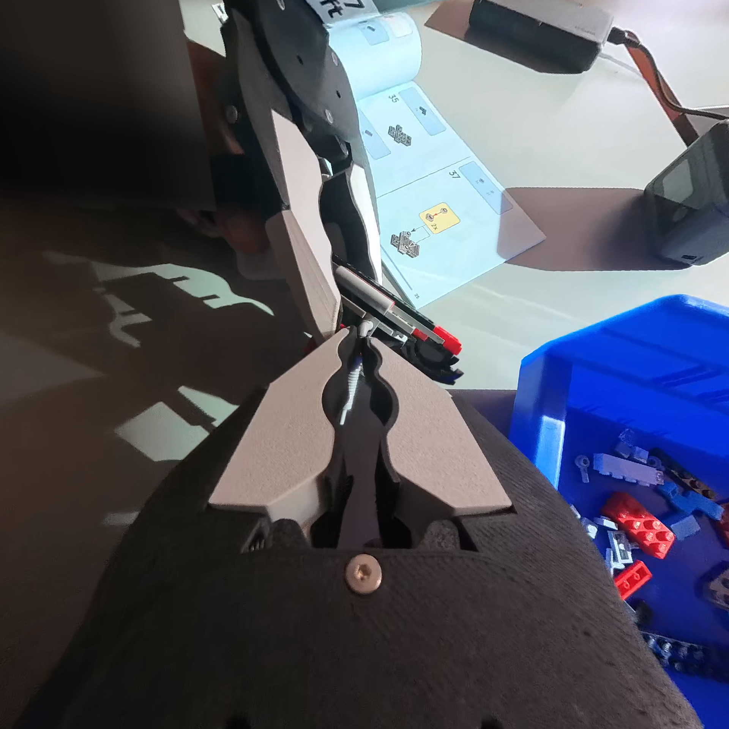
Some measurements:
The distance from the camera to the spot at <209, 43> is 28.4 centimeters.
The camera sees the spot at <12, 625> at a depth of 15.4 centimeters.
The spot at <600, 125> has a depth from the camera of 28.2 centimeters.
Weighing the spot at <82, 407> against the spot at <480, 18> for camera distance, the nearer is the spot at <82, 407>.
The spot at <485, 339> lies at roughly 21.5 centimeters from the camera.
